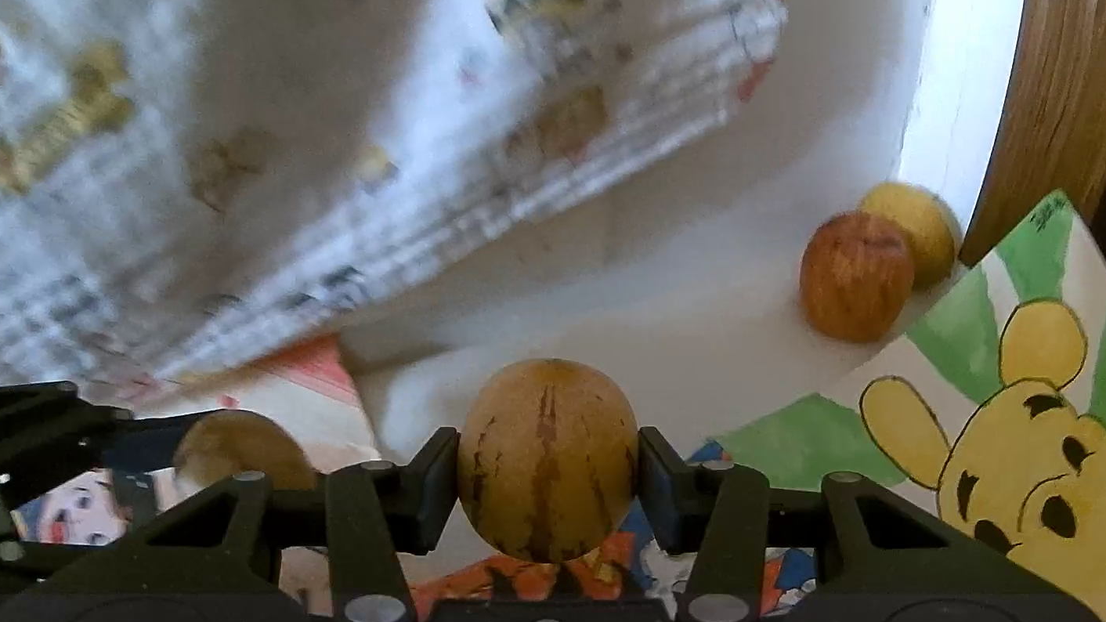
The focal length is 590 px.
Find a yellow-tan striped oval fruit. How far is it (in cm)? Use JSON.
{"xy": [547, 447], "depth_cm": 11.8}
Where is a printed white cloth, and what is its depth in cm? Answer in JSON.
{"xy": [269, 37], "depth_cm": 16.0}
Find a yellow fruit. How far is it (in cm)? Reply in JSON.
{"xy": [917, 211], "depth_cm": 29.0}
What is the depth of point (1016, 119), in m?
0.239
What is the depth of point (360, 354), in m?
0.269
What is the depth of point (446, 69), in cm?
18.7
